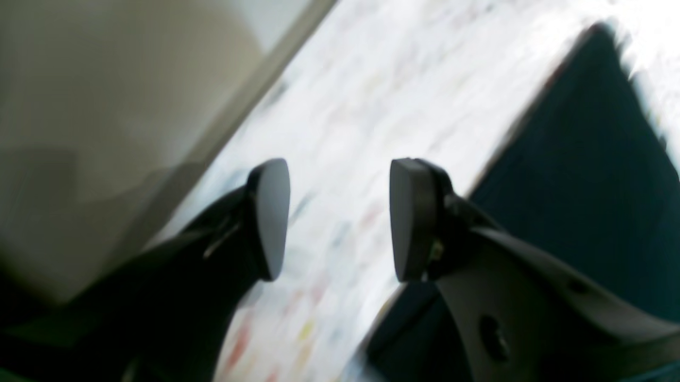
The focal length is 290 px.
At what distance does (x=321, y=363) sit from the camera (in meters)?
0.198

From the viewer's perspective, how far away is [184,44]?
16.9 cm

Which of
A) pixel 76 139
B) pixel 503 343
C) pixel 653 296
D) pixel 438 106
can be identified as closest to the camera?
pixel 503 343

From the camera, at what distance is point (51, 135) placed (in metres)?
0.153

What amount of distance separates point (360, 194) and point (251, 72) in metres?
0.106

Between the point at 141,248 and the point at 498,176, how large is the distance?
25.1 cm

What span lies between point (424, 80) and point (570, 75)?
0.138 metres

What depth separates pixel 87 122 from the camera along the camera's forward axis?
0.517 ft

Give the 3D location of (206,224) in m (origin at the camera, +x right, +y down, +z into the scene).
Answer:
(-0.038, 0.008, 0.078)

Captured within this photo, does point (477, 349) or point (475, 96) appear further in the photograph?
point (475, 96)

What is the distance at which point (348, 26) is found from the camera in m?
0.189

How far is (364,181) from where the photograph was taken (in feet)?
0.661

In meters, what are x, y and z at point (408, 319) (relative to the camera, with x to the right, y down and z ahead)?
(0.046, 0.092, 0.212)

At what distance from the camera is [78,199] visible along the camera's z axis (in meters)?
0.157

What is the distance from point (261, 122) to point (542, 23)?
238 millimetres

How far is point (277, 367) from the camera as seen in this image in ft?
0.610

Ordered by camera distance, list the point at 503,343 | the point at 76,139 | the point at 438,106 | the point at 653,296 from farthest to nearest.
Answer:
the point at 653,296 > the point at 438,106 > the point at 76,139 > the point at 503,343

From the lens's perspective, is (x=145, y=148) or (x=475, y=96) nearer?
(x=145, y=148)

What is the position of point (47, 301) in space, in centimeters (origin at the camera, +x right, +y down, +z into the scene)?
(-16.4, 5.9, 15.5)

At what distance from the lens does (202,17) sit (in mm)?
171

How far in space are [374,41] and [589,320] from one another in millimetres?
196

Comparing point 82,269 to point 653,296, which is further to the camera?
point 653,296

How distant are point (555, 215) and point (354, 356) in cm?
20.1
